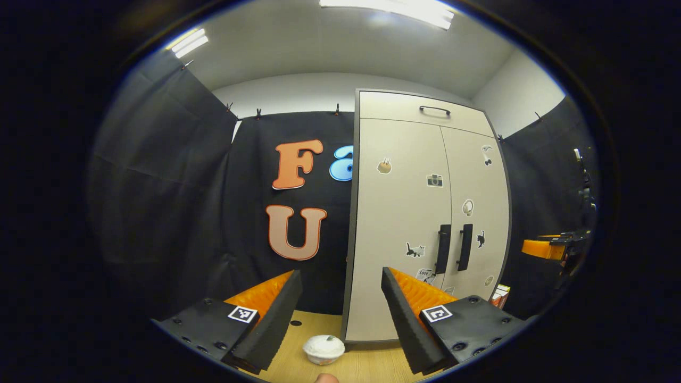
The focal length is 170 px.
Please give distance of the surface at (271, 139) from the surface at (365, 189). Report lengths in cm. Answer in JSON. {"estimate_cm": 78.4}
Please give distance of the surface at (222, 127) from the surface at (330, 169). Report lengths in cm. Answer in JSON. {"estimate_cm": 71.6}
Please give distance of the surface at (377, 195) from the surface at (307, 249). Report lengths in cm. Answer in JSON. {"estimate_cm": 57.8}
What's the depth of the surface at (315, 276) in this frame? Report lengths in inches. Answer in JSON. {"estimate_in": 31.6}
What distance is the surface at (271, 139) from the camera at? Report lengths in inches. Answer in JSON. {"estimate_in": 36.7}
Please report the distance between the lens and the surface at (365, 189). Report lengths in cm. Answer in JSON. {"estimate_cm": 43.1}
